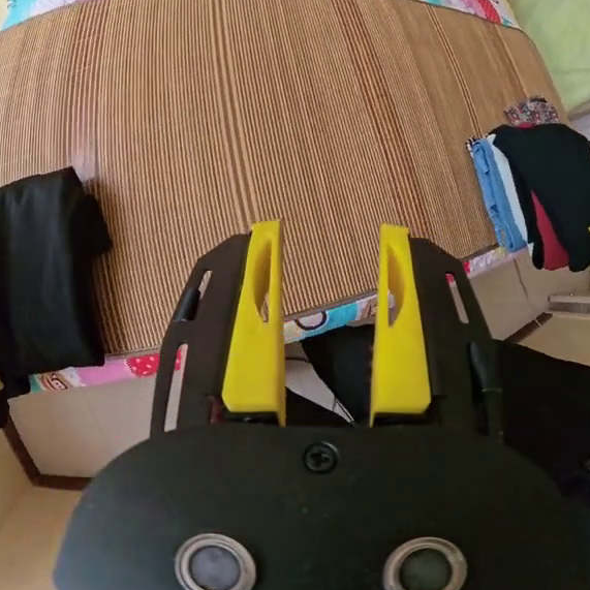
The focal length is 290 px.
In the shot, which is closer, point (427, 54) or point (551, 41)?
point (427, 54)

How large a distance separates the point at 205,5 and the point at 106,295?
0.666 m

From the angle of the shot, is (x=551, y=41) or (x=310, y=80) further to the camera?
(x=551, y=41)

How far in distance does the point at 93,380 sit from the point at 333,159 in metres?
0.651

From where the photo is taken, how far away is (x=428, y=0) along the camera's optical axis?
0.543 m

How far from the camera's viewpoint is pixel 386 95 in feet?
1.811

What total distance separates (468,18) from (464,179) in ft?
2.231

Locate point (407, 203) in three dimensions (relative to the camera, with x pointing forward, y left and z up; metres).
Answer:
(0.583, -0.248, 0.197)

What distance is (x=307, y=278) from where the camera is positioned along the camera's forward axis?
0.553 meters

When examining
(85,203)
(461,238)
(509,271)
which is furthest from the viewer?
(509,271)

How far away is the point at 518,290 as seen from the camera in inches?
58.04

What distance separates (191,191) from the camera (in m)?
0.490

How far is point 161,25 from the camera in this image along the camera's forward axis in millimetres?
425

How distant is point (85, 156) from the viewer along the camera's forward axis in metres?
0.440

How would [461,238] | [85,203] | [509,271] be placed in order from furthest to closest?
[509,271] → [461,238] → [85,203]

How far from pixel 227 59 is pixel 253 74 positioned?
2.75 inches

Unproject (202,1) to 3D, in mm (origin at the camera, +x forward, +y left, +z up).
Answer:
(432, 253, 656)

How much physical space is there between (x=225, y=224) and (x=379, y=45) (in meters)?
0.603

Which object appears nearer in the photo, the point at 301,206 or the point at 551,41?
the point at 301,206

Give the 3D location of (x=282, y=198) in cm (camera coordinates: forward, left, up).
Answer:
(52.6, 2.6, 17.9)

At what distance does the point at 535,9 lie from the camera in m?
0.788

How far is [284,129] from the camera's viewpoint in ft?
1.682

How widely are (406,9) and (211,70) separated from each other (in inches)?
25.07
